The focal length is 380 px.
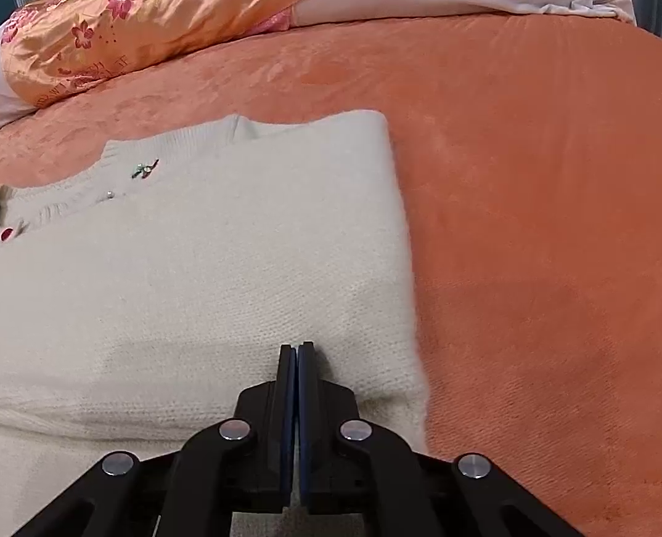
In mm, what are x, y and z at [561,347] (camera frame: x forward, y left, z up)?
(118, -84, -29)

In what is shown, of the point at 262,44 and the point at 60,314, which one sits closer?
the point at 60,314

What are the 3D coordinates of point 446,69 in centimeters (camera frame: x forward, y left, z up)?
(31.1, -11.3, 18.6)

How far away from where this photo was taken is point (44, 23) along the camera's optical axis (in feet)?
1.500

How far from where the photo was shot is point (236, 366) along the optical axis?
0.112m

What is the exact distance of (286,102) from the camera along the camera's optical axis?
0.959 ft

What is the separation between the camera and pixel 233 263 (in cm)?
13.9

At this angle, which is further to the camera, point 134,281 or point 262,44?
point 262,44

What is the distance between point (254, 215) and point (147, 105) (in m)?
0.319

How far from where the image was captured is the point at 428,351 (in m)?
0.127

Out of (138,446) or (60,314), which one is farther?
(60,314)

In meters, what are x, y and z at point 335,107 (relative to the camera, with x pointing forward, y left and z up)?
(0.270, -0.004, 0.122)

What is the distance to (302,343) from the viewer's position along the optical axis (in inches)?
4.54

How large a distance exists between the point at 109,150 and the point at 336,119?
0.192m

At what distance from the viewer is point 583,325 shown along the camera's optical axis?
0.121m

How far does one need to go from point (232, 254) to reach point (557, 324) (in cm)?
12.8

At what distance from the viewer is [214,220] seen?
0.156m

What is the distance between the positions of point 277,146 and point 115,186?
0.126 m

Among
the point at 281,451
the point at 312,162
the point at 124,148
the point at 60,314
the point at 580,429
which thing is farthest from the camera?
the point at 124,148

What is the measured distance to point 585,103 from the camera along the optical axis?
24.7cm

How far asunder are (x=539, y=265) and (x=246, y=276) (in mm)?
120

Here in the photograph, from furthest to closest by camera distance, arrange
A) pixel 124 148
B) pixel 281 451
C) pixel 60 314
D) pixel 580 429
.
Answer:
1. pixel 124 148
2. pixel 60 314
3. pixel 580 429
4. pixel 281 451

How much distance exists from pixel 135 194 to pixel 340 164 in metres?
0.109
